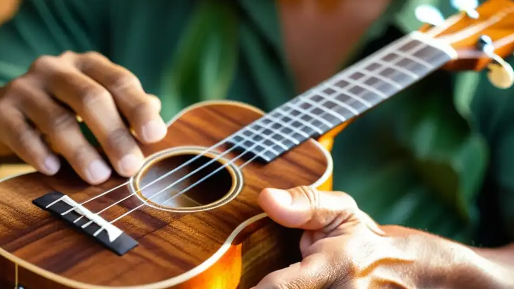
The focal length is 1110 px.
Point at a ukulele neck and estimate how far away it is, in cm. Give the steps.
Pixel: (342, 97)
Edges: (237, 149), (446, 45)
Size in pixels = √((446 − 237)² + (149 − 45)²) = 233 px
Physical size ≈ 18.9 cm
Depth = focal length × physical size ÷ size in pixels = 1110 × 18.9 ÷ 233 = 90.0 cm
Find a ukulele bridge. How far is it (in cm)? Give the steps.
Pixel: (85, 222)
Edges: (41, 196), (132, 248)
Size in pixels = √((132 − 41)² + (248 − 196)²) = 105 px
Physical size ≈ 7.1 cm
Depth = focal length × physical size ÷ size in pixels = 1110 × 7.1 ÷ 105 = 75.1 cm
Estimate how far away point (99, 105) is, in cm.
83.1
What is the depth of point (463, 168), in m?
1.027
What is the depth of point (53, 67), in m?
0.875
